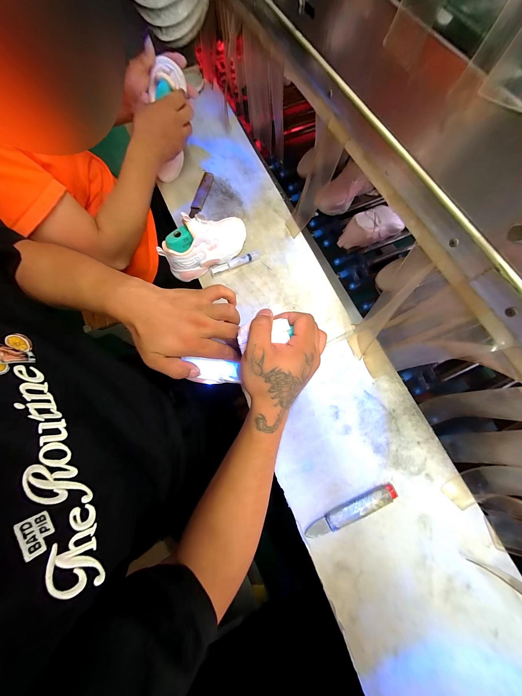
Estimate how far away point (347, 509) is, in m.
0.36
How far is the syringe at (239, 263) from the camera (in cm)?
51.0
